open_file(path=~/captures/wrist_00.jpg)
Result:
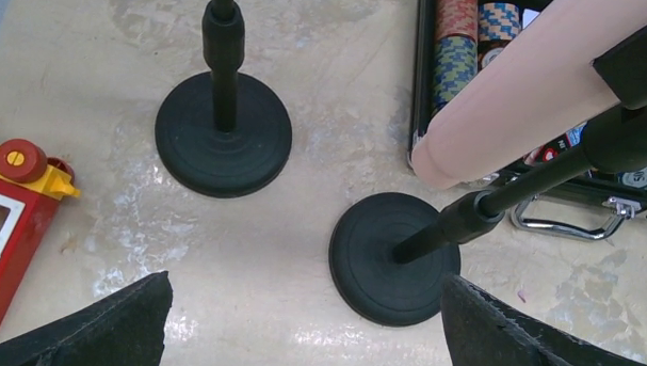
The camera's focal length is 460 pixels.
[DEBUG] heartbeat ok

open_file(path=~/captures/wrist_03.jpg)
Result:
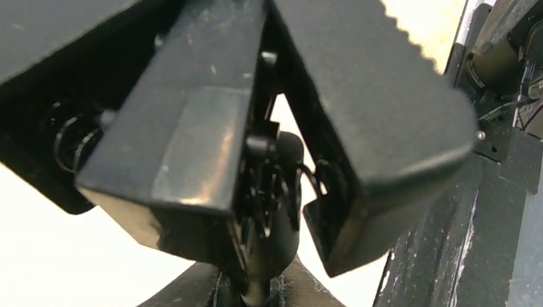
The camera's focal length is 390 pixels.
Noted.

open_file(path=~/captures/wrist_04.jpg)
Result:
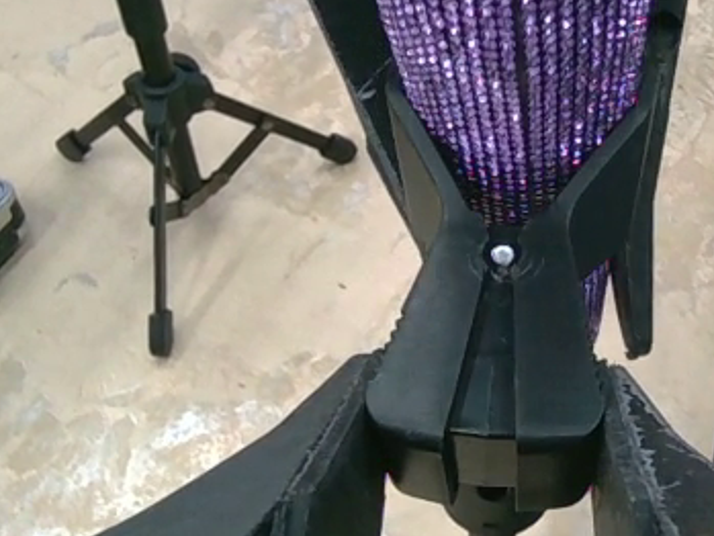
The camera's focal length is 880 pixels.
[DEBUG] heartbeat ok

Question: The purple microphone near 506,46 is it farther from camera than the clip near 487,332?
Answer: yes

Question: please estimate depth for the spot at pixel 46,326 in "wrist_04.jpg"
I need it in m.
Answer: 0.476 meters

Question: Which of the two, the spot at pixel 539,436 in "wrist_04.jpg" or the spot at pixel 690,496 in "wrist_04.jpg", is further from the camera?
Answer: the spot at pixel 539,436 in "wrist_04.jpg"

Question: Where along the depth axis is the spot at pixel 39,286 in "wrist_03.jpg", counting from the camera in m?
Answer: 0.277 meters

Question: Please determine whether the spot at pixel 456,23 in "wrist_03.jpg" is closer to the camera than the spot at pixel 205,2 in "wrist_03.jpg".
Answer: no

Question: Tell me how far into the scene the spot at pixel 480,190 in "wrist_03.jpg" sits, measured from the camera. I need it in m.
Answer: 0.371 meters

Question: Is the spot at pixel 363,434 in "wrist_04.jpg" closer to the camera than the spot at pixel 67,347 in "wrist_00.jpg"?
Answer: no

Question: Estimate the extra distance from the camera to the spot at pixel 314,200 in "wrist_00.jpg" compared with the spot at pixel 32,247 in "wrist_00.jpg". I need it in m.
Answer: 0.067 meters

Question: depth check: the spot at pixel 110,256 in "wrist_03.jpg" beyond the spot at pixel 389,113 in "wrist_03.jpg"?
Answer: yes

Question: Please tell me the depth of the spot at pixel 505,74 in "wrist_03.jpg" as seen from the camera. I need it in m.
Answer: 0.388 meters

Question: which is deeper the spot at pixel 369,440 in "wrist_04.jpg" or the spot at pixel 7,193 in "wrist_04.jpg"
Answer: the spot at pixel 7,193 in "wrist_04.jpg"

